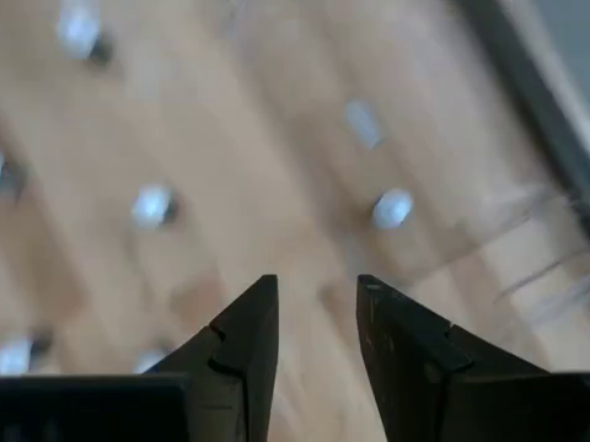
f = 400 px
* **the surface at [111, 236] range from camera:** 0.27 m
* **the surface at [334, 378] depth from viewpoint:** 0.27 m
* **the surface at [334, 378] to the surface at [78, 242] straight line:** 0.20 m
* **range to the surface at [252, 237]:** 0.27 m
* **d(the surface at [568, 140], the surface at [30, 255]):** 0.37 m
* **depth at the surface at [568, 140]:** 0.26 m
* **measured depth of the surface at [78, 242]:** 0.26 m
* **the surface at [111, 236] ↔ the surface at [360, 203] distance:** 0.17 m
